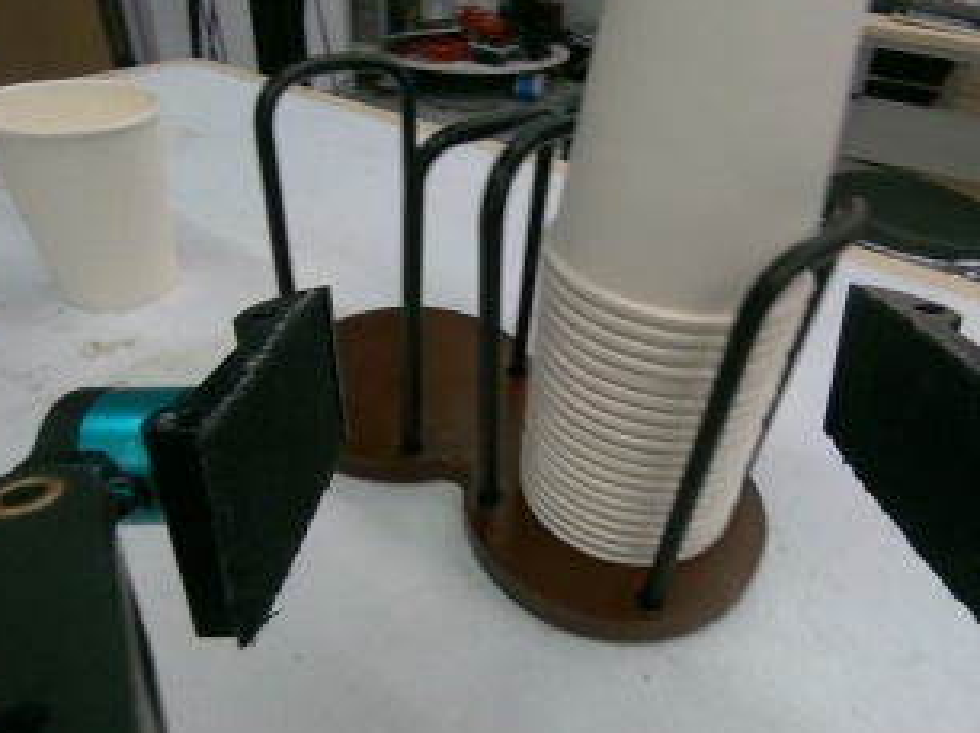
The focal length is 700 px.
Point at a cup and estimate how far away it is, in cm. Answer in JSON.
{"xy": [72, 180], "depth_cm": 29.0}
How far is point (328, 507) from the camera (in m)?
0.246
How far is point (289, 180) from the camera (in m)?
0.475
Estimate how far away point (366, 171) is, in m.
0.500
